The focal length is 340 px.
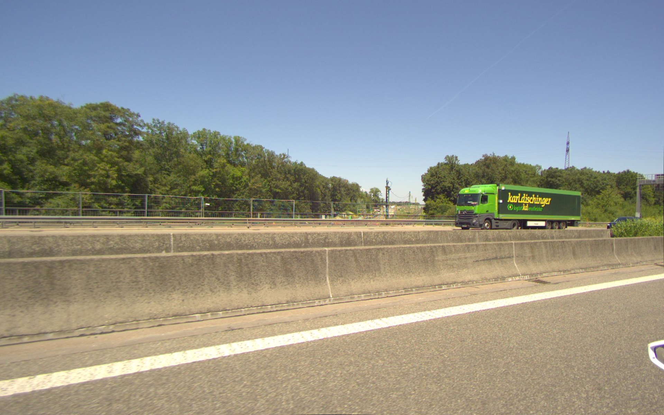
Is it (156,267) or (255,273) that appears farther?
(255,273)

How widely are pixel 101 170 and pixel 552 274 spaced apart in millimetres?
60806

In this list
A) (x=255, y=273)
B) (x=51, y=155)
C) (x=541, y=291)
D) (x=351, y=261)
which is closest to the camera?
(x=255, y=273)

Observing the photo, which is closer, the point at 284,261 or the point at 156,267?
the point at 156,267

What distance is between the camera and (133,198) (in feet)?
213

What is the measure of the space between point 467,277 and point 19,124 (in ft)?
249

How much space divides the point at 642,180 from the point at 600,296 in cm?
7276

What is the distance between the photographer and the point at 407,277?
6356 millimetres

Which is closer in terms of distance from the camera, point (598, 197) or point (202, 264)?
point (202, 264)

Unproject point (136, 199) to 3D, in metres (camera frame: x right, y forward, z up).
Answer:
(-38.50, 66.21, 1.94)

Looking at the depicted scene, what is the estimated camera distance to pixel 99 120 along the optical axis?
60.8 meters

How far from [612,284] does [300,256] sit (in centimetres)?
668

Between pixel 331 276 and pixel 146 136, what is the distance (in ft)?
289

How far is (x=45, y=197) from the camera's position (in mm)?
52093

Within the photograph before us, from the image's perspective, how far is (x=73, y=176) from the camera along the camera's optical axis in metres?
51.2

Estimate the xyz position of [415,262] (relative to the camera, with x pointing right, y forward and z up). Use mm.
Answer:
(1581, 6610, -972)

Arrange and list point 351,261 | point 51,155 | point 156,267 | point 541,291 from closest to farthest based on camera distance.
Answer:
point 156,267 → point 351,261 → point 541,291 → point 51,155

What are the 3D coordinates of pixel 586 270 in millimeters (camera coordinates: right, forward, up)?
(6459, 8730, -1505)

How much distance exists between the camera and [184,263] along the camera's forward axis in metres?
4.55

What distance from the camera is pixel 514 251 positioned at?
8204 mm

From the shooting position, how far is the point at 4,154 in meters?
48.9

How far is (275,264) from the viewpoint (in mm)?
5212

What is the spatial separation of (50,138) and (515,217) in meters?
65.7
